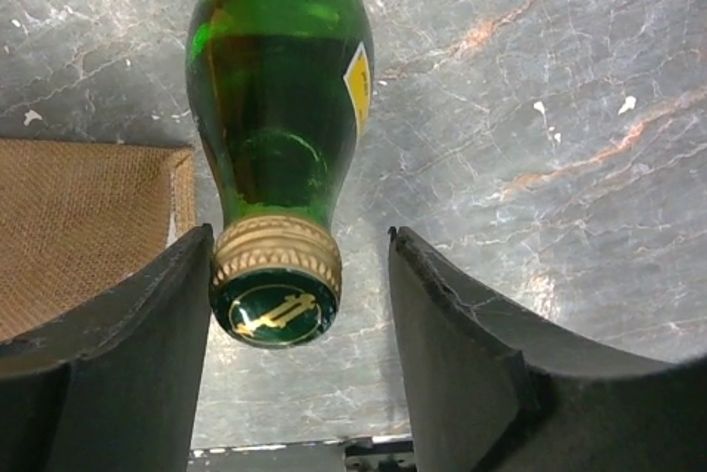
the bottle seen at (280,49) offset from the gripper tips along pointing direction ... 50 mm
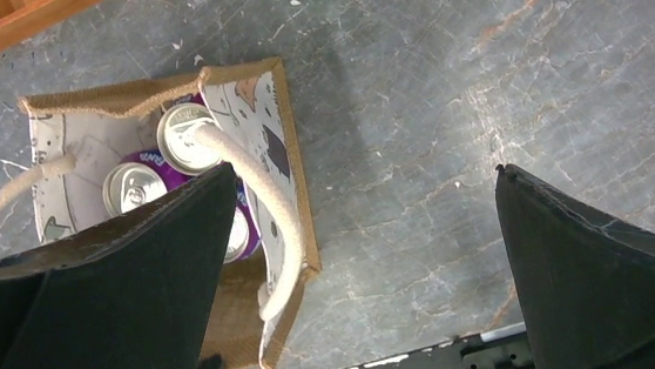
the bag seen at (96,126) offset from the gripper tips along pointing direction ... 146 mm
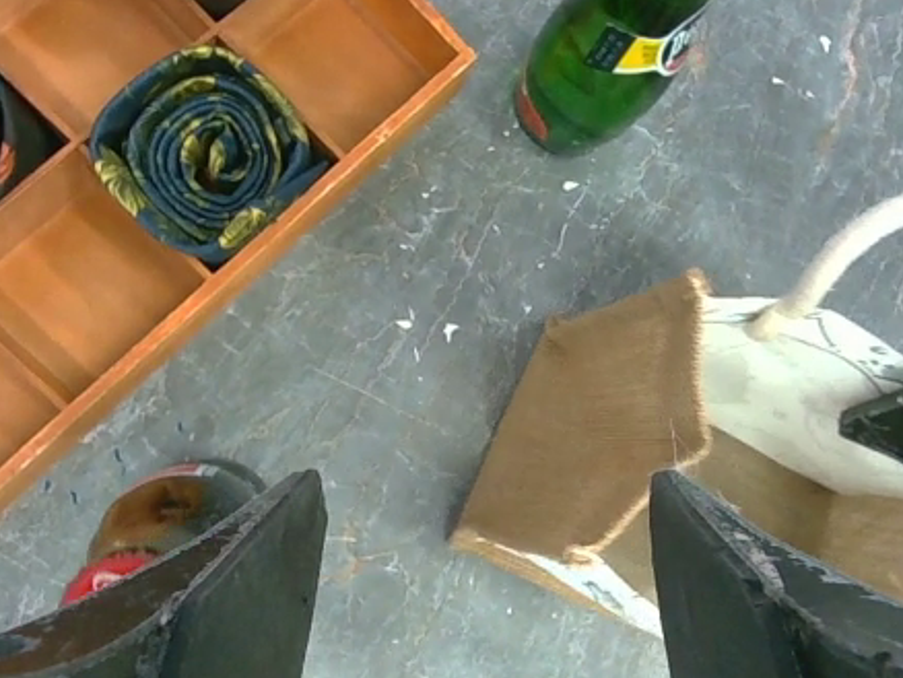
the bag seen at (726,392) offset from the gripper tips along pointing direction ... 166 mm
